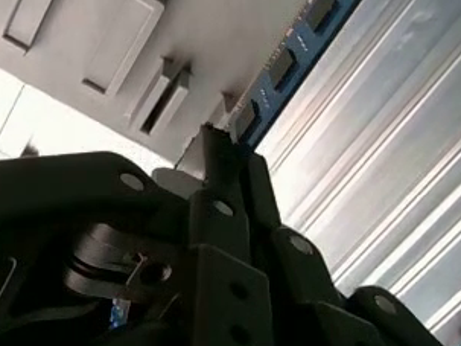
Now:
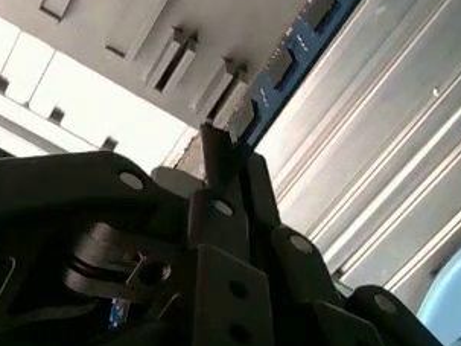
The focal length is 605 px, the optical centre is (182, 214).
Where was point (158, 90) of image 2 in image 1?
[146, 132]
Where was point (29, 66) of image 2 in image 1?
out of view
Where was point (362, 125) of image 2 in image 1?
[384, 168]
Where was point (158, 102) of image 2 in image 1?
[146, 144]
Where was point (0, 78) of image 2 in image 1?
out of view
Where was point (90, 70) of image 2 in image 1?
[66, 105]
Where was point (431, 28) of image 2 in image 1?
out of view
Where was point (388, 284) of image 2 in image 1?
hidden
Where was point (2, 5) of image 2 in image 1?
out of view
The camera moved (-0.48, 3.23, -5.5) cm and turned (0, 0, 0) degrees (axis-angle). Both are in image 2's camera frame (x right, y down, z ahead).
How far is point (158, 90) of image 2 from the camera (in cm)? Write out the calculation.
In image 1: (146, 132)
Lens distortion: small
Corrected for the turn = (146, 132) rotated by (0, 0, 0) degrees = (146, 132)
Disparity in y = 132 − 90 = 42 px
Pixels from centre = 132 − 214 = -82 px
Depth = (focal length × move down − pixels from centre × move ahead) / disparity = (605 × 3.23 − (-82) × (-5.5)) / 42 = (1954.15 − 451) / 42 = 1503.15 / 42 = 35.8 cm
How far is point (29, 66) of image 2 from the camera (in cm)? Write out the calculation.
In image 1: out of view, so can't triangulate
Depth by eye ≈ 38.1 cm
